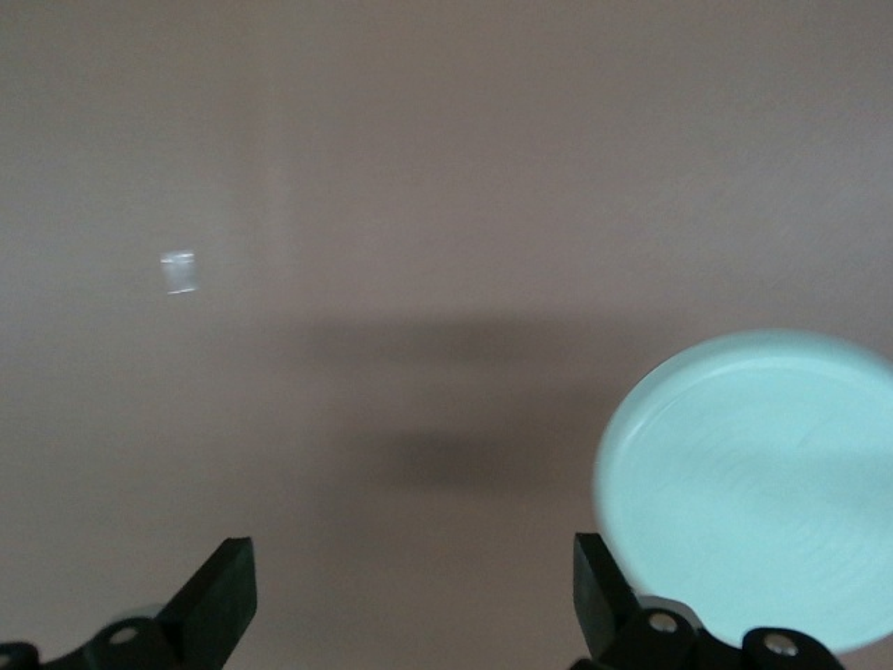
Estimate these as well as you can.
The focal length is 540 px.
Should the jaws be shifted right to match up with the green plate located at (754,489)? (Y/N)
Y.
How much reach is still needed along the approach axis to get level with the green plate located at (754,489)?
Approximately 0.124 m.
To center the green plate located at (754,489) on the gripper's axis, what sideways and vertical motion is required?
0.174 m right, then 0.029 m down.
